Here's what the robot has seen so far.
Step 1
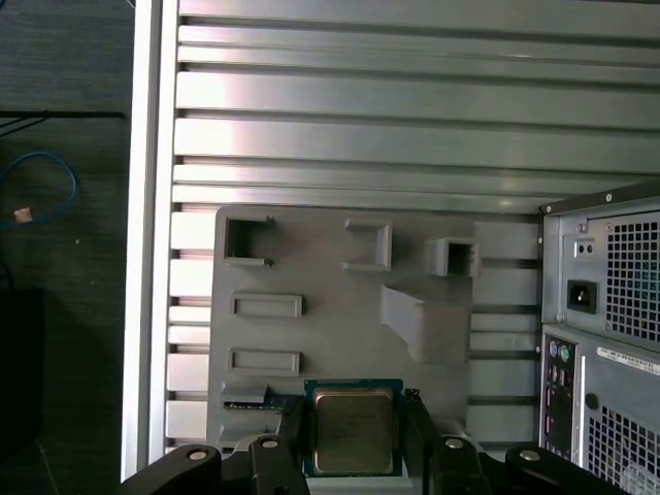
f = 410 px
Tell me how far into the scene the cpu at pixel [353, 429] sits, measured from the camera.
0.150 meters
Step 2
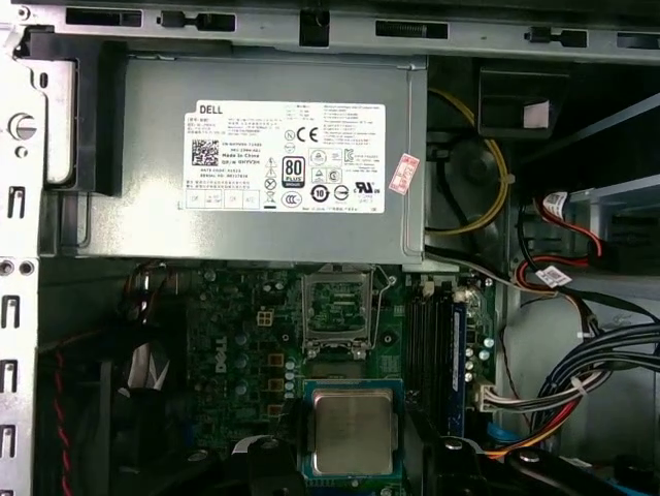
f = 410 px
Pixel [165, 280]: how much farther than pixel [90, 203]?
0.098 meters
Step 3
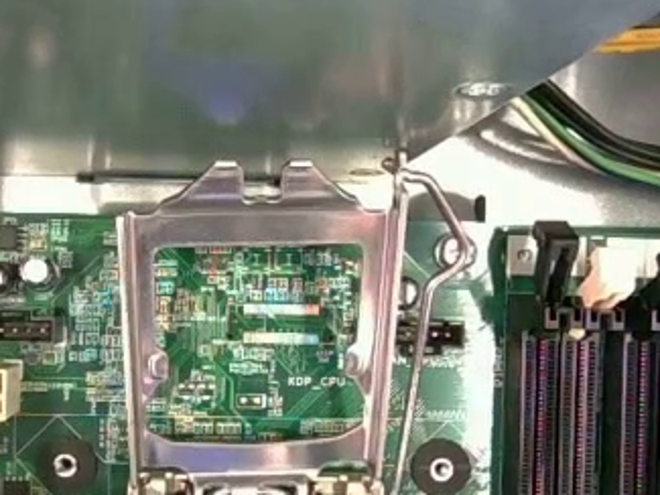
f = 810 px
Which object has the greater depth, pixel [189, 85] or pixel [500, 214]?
pixel [500, 214]
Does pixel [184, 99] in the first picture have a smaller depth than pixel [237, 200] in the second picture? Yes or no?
no
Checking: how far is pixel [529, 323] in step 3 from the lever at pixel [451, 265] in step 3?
0.019 meters
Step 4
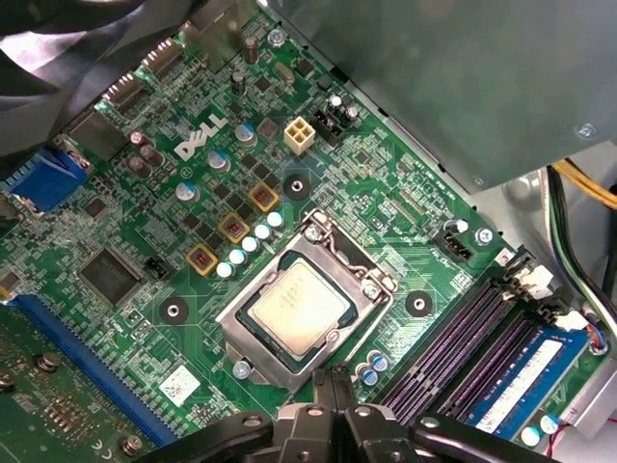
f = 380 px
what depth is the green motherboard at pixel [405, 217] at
0.173 meters
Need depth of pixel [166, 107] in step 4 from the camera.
0.170 meters
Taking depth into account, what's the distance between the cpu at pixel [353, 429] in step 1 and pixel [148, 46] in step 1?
0.350 meters
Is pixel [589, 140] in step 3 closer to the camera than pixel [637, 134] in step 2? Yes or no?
yes
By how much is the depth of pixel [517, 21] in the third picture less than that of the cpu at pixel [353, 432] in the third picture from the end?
0.076 meters
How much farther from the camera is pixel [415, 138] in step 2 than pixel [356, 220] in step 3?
0.022 meters
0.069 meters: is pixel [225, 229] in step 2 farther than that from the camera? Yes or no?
yes
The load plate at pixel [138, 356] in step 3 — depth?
0.144 meters
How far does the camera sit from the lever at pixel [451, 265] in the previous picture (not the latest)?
0.164 meters
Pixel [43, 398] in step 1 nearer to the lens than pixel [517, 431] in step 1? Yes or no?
no
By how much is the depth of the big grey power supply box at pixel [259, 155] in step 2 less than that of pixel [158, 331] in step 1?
0.185 meters
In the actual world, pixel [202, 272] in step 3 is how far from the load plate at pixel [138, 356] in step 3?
0.022 meters
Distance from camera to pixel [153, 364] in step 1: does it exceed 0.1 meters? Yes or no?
yes
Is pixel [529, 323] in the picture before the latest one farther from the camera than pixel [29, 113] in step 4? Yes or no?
yes
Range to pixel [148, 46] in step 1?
0.343 meters
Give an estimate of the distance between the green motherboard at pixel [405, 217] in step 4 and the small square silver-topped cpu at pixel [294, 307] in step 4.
0.064 meters
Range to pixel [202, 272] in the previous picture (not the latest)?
0.157 meters
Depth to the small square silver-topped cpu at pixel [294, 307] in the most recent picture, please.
0.160 meters
